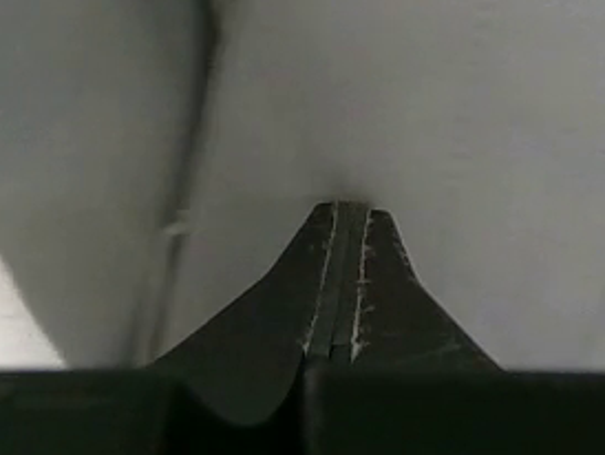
From the lens, the surface at [107, 113] is about 15.8 cm away.
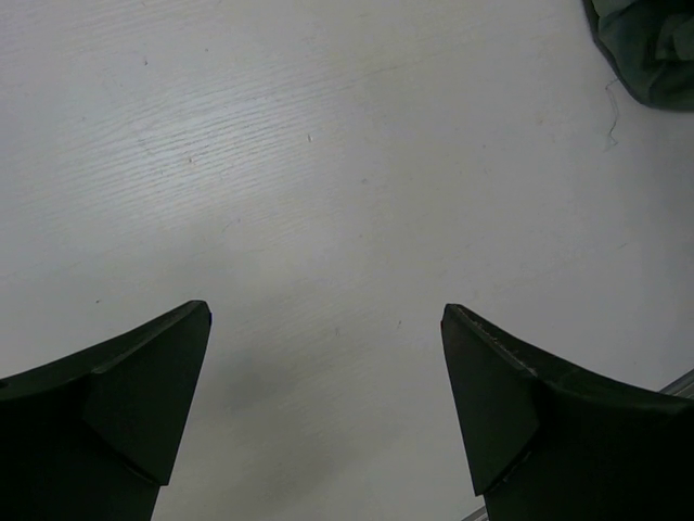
From the lens, the surface at [140, 397] is about 10.1 cm away.
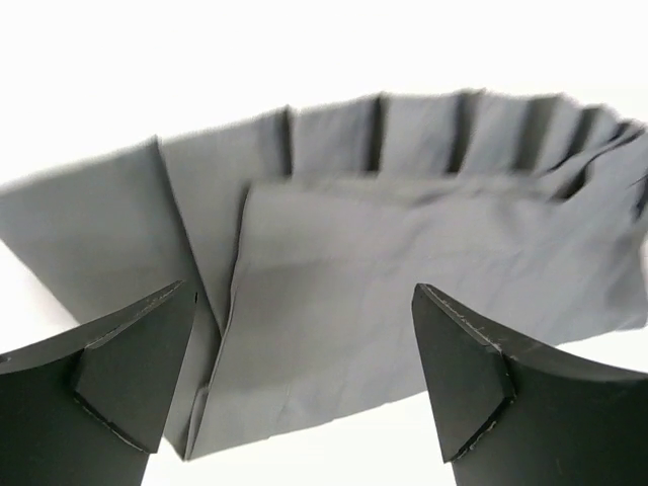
From the lens, the surface at [433, 242] is about 29.2 cm away.
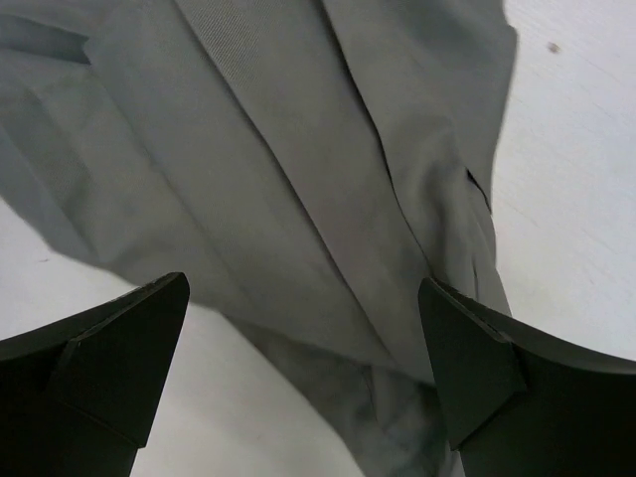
From the lens, the surface at [32, 415] is about 7.0 cm away.
